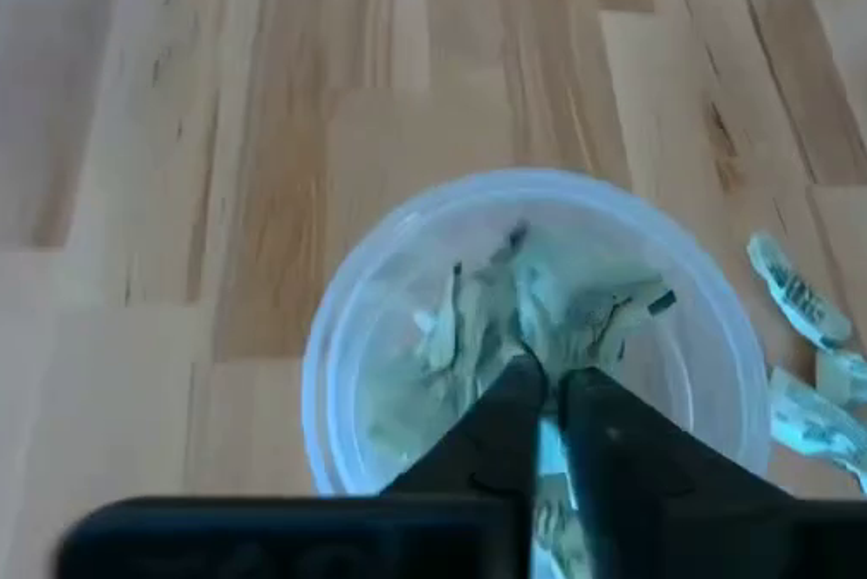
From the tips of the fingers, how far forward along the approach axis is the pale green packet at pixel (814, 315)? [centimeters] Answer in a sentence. The remaining forward travel before the fingers are even with the pale green packet at pixel (814, 315) is 12.3 cm.
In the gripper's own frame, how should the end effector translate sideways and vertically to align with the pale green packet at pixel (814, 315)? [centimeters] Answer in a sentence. The in-plane displacement from the gripper axis to the pale green packet at pixel (814, 315) amounts to 12.1 cm to the right and 3.5 cm down.
